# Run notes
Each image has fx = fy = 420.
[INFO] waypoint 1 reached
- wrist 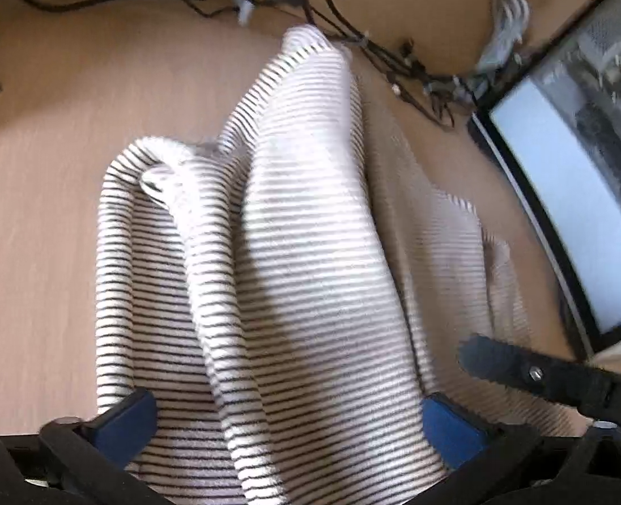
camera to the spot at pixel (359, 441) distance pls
5.9 inches
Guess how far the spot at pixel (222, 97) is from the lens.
11.1 inches
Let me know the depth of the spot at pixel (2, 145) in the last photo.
6.8 inches
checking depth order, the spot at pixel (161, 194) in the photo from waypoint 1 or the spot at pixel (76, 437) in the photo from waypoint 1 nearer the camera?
the spot at pixel (76, 437) in the photo from waypoint 1
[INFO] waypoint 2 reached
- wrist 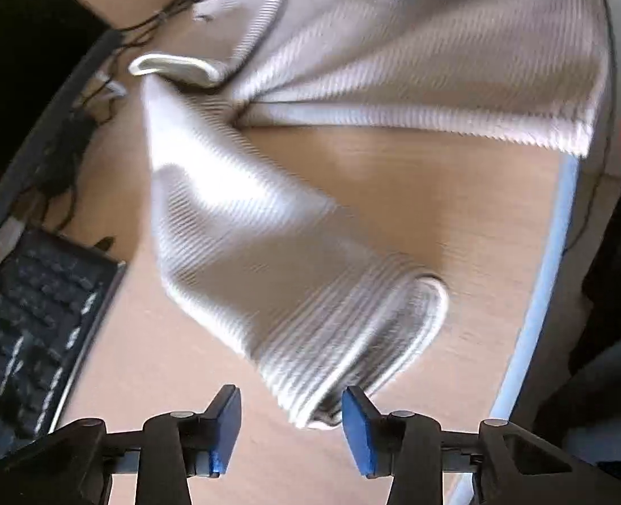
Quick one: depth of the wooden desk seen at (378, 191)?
8.3 inches
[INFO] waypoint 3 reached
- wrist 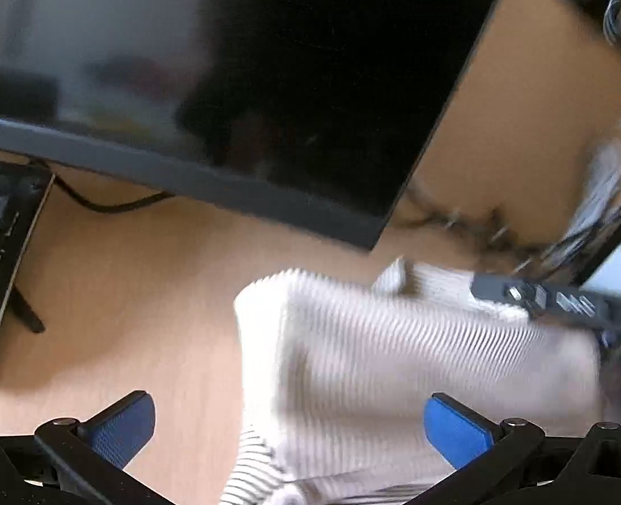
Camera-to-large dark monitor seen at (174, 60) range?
6.7 inches
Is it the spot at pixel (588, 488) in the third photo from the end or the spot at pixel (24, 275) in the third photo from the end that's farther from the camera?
the spot at pixel (24, 275) in the third photo from the end
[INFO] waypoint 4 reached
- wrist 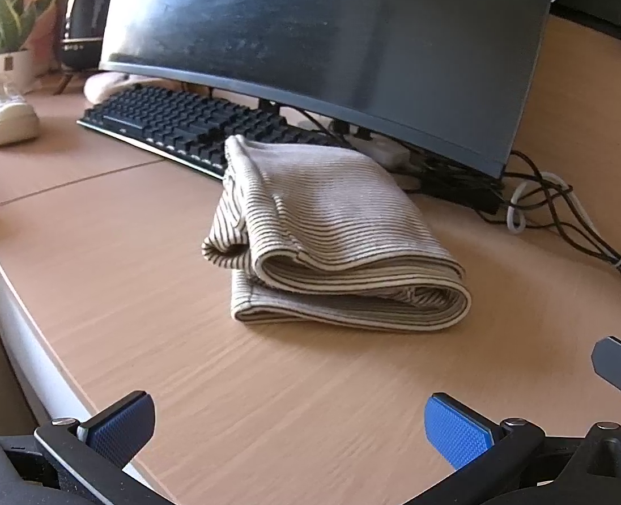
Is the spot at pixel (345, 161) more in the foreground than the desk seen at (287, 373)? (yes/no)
no
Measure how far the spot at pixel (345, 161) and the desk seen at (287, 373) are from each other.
7.9 inches
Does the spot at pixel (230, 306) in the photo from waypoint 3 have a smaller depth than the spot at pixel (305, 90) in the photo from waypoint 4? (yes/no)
yes
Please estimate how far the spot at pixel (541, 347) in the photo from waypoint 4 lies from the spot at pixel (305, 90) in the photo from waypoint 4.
14.3 inches
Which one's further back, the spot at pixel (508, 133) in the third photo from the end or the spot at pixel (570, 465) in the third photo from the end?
the spot at pixel (508, 133) in the third photo from the end
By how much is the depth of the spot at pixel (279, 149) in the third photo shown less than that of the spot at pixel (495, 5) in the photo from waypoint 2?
1.4 inches
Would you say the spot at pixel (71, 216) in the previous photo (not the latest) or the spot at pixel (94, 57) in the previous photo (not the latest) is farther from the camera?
the spot at pixel (71, 216) in the previous photo (not the latest)
